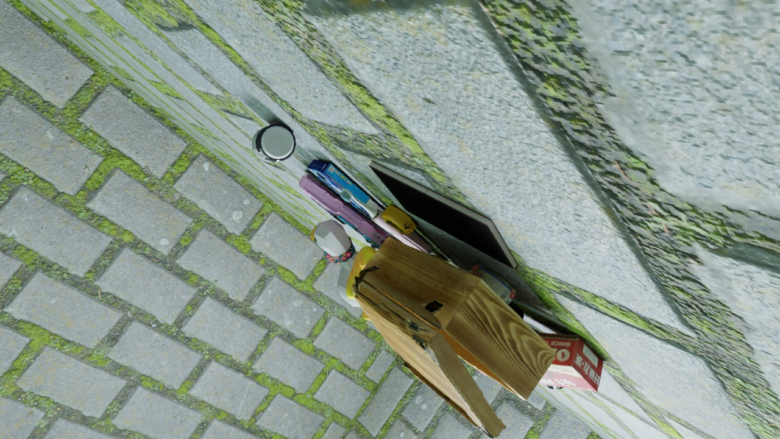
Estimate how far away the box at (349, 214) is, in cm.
116.6
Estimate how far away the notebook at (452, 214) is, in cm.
77.7
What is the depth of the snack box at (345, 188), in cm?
104.5
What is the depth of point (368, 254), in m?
1.071
